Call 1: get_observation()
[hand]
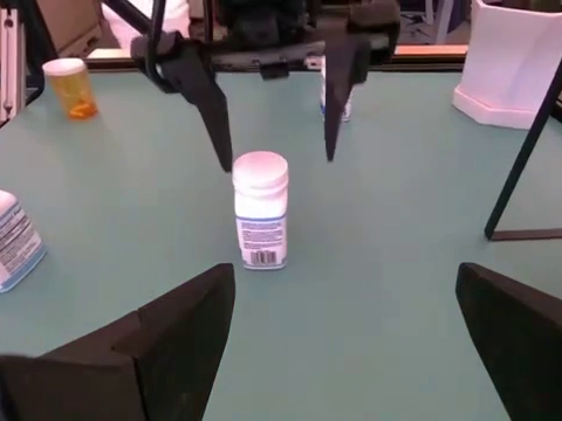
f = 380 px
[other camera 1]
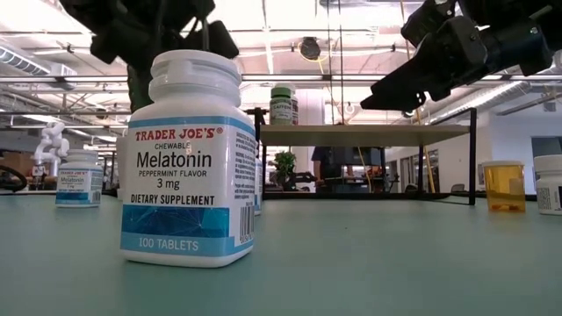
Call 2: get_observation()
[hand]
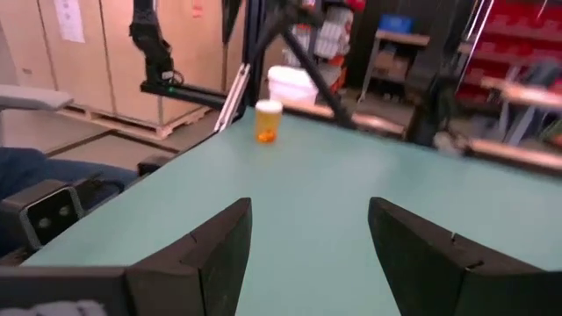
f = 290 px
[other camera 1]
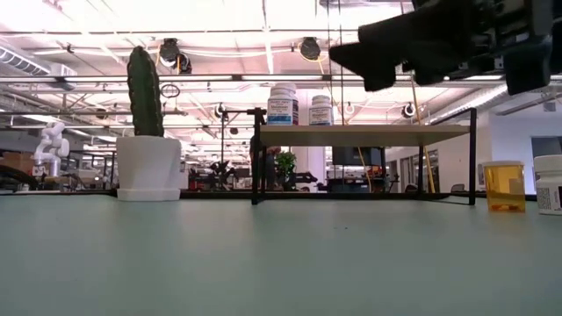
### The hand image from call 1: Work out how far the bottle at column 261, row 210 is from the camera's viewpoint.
0.258m

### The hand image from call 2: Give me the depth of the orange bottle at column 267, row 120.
0.482m

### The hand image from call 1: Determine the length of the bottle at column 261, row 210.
0.092m

